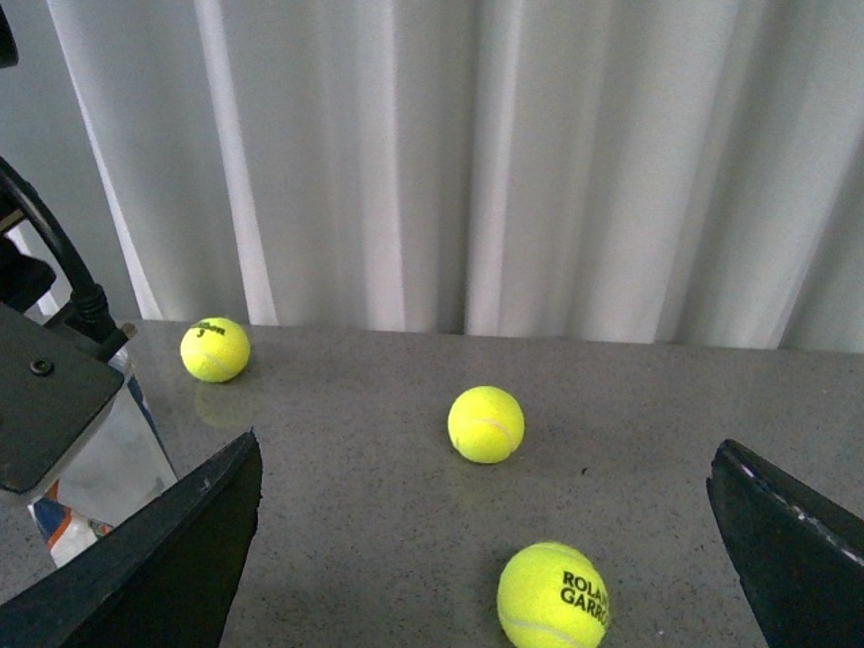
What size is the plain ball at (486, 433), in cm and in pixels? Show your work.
Real span ≈ 6.7 cm
Endpoints: (486, 386), (486, 463)
Span in the image = 463 - 386 = 77 px
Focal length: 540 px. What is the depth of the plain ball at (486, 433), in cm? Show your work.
Distance from the camera = focal length · real span / span in the image = 540 · 6.7 / 77 = 47.0 cm
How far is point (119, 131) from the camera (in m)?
0.557
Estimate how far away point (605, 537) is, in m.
0.418
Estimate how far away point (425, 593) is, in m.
0.373
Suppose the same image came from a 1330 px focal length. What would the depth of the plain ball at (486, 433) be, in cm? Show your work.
Distance from the camera = focal length · real span / span in the image = 1330 · 6.7 / 77 = 115.7 cm
